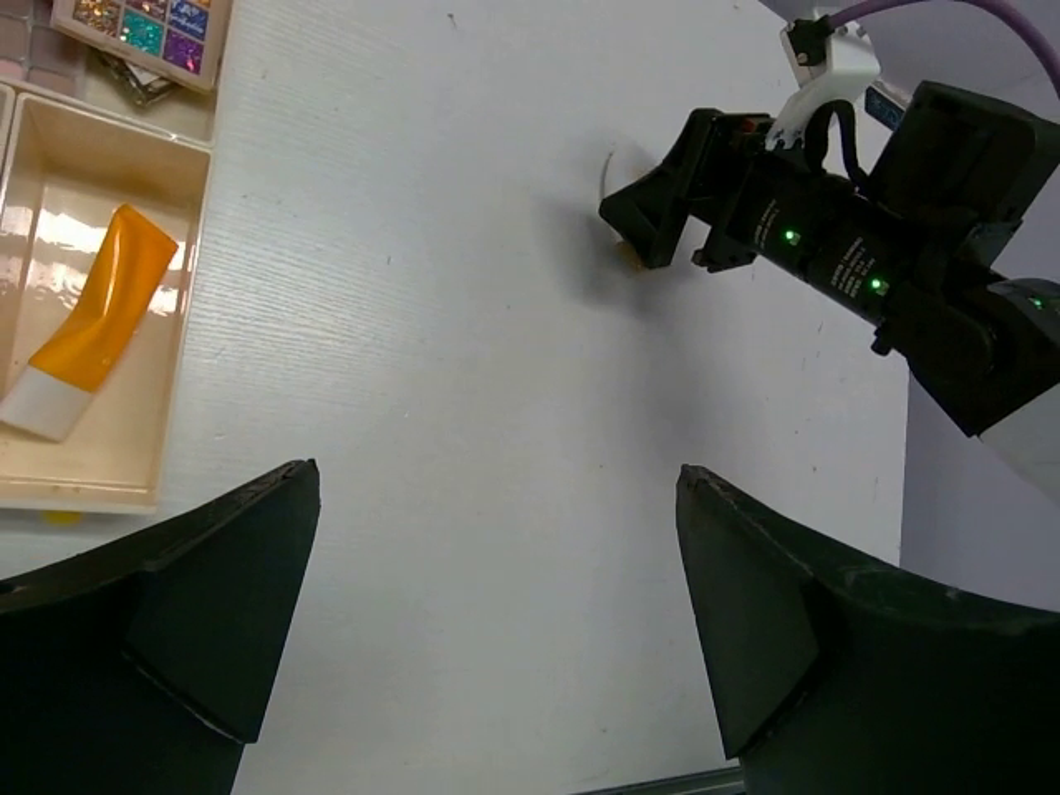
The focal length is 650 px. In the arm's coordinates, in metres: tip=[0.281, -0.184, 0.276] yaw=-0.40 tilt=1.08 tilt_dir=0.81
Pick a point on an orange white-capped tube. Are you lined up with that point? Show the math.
Orange white-capped tube: at (98, 315)
Where the gripper would land, going straight down: (255, 464)
Gap right in the image ≈ -0.080 m
Gap up in the image ≈ 0.071 m
Image right, in the arm's axes = (cos(yaw), sin(yaw)) = (cos(-0.40), sin(-0.40)) = (0.921, -0.389)
Image up, in the arm's axes = (-sin(yaw), cos(yaw)) = (0.389, 0.921)
Move = gap right · image right + gap up · image up = -0.080 · (0.921, -0.389) + 0.071 · (0.389, 0.921) = (-0.046, 0.097) m
Target = tip + move = (0.281, -0.184) + (-0.046, 0.097) = (0.235, -0.087) m
Distance to move = √((-0.046)² + 0.097²) = 0.107 m
Lined up (within 0.02 m)? 0.107 ≥ 0.02, so no
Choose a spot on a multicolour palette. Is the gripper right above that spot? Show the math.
Multicolour palette: at (141, 30)
Where the gripper would land, going straight down: (255, 464)
Gap right in the image ≈ -0.070 m
Gap up in the image ≈ 0.216 m
Image right, in the arm's axes = (cos(yaw), sin(yaw)) = (cos(-0.40), sin(-0.40)) = (0.921, -0.389)
Image up, in the arm's axes = (-sin(yaw), cos(yaw)) = (0.389, 0.921)
Move = gap right · image right + gap up · image up = -0.070 · (0.921, -0.389) + 0.216 · (0.389, 0.921) = (0.020, 0.226) m
Target = tip + move = (0.281, -0.184) + (0.020, 0.226) = (0.301, 0.042) m
Distance to move = √(0.020² + 0.226²) = 0.227 m
Lined up (within 0.02 m)? 0.227 ≥ 0.02, so no
